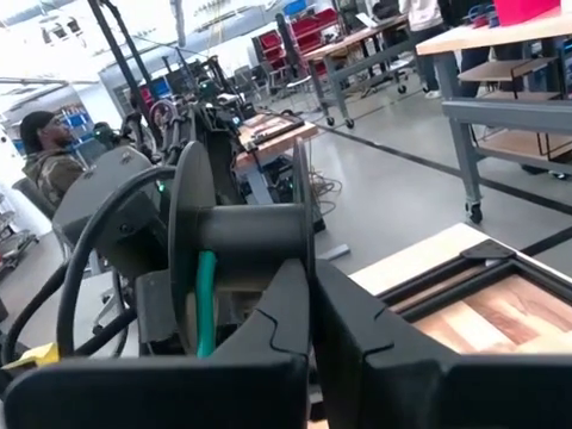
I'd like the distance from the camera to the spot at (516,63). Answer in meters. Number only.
1.734
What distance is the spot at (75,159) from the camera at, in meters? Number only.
2.240
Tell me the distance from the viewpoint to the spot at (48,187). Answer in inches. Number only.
83.2
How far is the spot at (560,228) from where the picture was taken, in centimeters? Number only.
187.7
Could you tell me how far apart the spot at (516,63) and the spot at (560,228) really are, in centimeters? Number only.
80.3
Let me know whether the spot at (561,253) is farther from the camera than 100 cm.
Yes
